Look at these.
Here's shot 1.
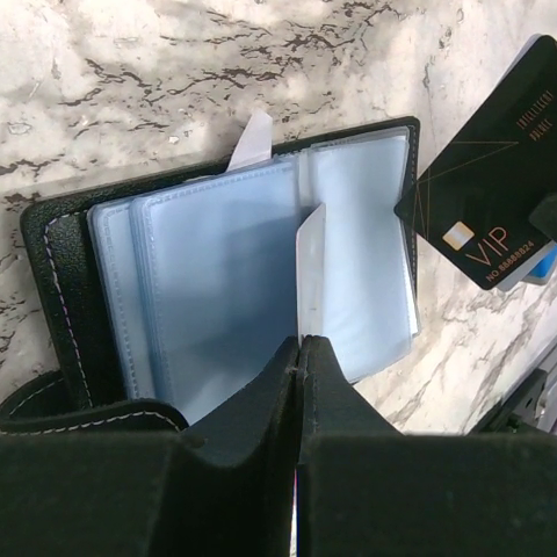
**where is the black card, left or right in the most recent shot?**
right

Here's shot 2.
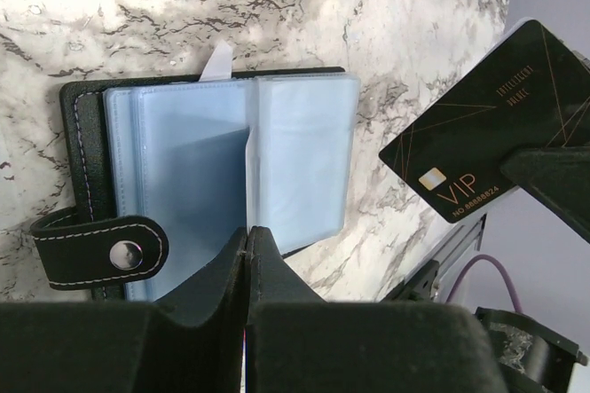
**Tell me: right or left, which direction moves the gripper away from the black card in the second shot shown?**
left

